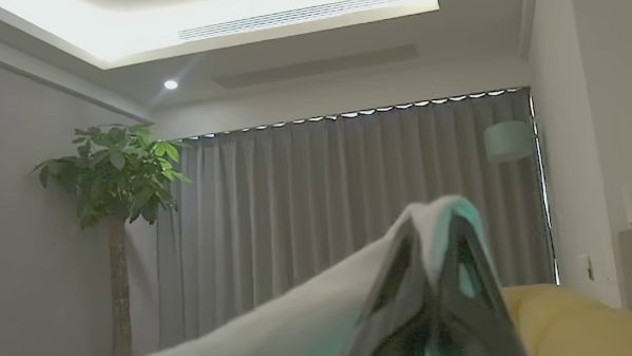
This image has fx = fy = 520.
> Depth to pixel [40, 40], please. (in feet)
11.3
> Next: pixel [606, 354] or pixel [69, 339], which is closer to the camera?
pixel [606, 354]
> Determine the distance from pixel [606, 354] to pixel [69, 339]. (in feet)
11.2
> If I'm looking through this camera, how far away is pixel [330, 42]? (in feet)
11.9
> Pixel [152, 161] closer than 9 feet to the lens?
No
